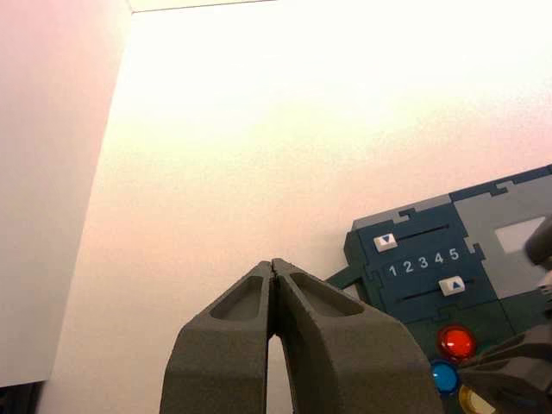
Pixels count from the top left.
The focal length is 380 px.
So how far away from us is the blue button near (x=442, y=368) in this picture? In cm, please.
32.4 centimeters
width of the red button near (x=457, y=344)? In cm, please.
3.1 centimeters
